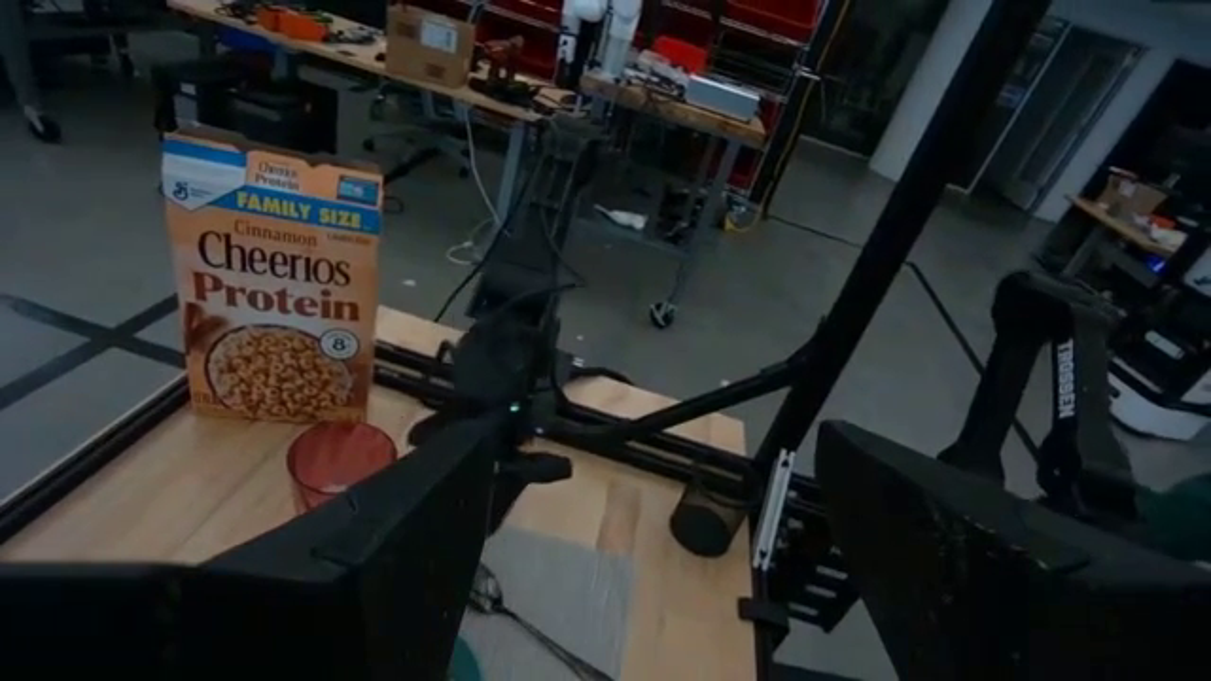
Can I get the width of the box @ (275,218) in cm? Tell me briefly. I'd estimate 20.0 centimeters.
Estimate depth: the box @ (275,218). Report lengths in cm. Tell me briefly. The camera is 61.1 centimeters from the box @ (275,218).
